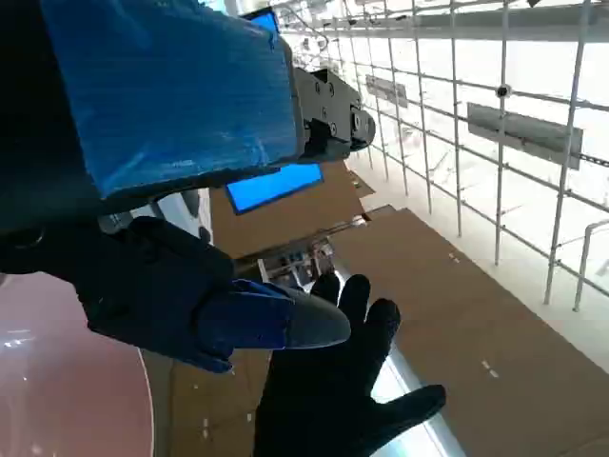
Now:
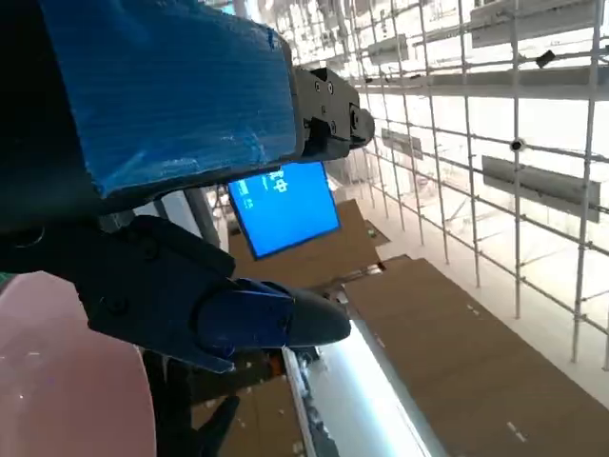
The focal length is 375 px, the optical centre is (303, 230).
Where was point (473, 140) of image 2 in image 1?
[459, 86]
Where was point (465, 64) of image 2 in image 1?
[453, 3]
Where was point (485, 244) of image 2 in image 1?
[468, 193]
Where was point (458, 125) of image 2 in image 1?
[444, 70]
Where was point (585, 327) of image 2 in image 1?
[559, 271]
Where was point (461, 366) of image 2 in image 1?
[442, 311]
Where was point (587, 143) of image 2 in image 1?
[573, 88]
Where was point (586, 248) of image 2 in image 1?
[565, 196]
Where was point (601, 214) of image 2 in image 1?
[582, 162]
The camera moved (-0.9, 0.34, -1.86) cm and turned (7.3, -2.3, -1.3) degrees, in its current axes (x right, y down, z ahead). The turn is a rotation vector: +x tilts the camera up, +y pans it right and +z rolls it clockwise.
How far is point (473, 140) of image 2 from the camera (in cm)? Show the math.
Match in image 1: (459, 86)
Lens distortion: small
Without the rotation = (459, 86) rotated by (-7.3, 2.3, 1.3) degrees = (473, 140)
Disparity in x = 473 - 473 = 0 px, too small to triangulate
Depth by eye ≈ 335.8 cm
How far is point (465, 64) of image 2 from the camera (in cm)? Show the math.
Match in image 1: (453, 3)
Lens distortion: small
Without the rotation = (453, 3) rotated by (-7.3, 2.3, 1.3) degrees = (465, 64)
Disparity in x = 465 - 465 = 0 px, too small to triangulate
Depth by eye ≈ 306.0 cm
